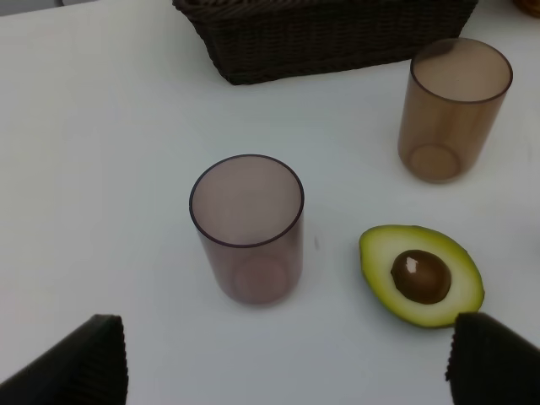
If the cup at (246, 229) and the avocado at (422, 273) swapped places, which way would the cup at (246, 229) have to move across the image, right or left?
right

If someone pokes the right side of the avocado at (422, 273) from the camera's perspective, does it slide farther or closer with respect to the cup at (246, 229)?
closer

